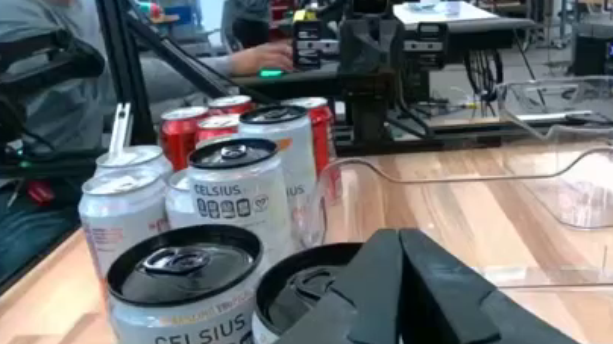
left or right from the fingertips to the cylindrical red can near (217,126)	left
forward distance from the fingertips along the gripper's pointing direction to the cylindrical red can near (217,126) (cm)	38.8
